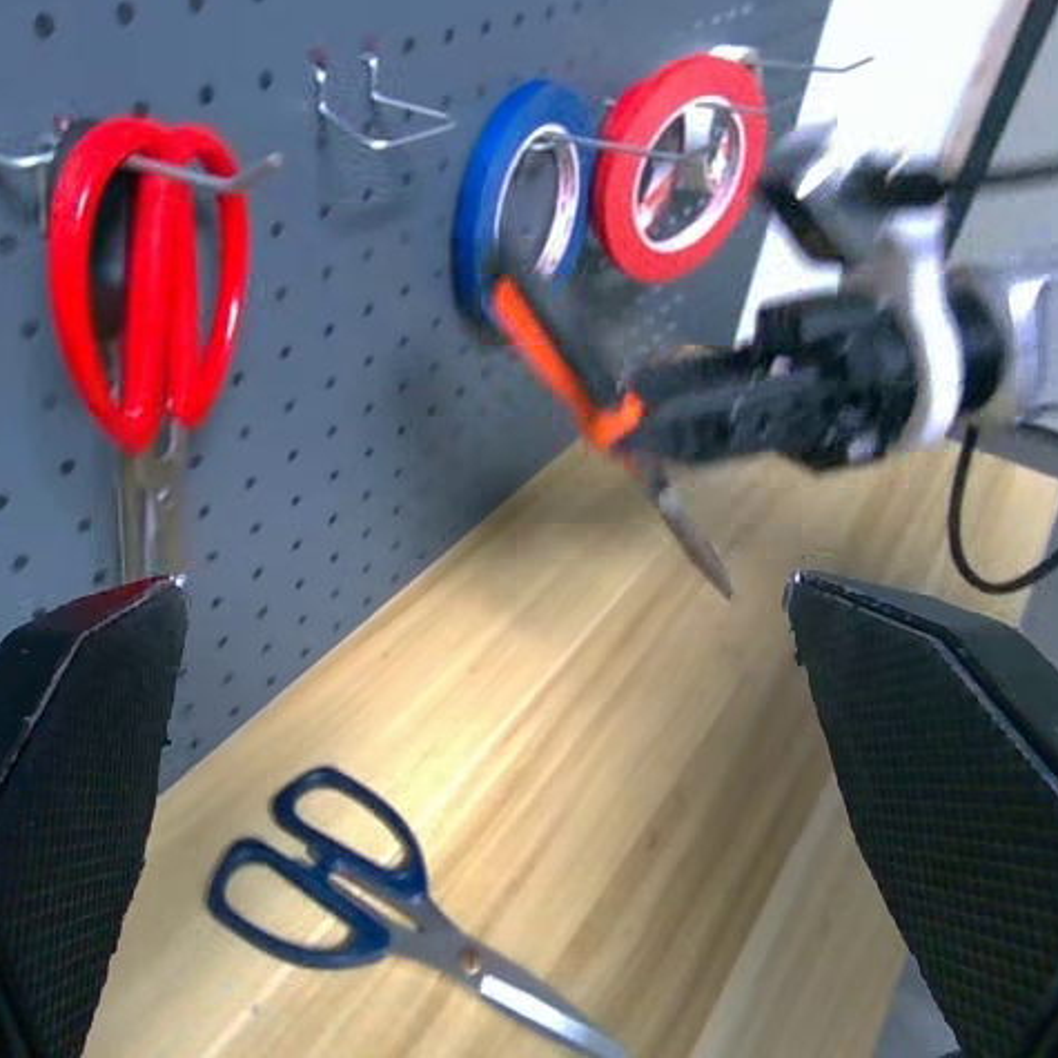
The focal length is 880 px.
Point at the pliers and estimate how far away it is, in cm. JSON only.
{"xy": [611, 413], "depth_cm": 31.2}
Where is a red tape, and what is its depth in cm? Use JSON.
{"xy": [624, 206], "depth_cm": 45.5}
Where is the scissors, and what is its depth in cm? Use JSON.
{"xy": [337, 869], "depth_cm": 35.9}
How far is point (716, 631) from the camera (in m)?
0.468
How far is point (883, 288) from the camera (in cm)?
31.0
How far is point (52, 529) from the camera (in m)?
0.301
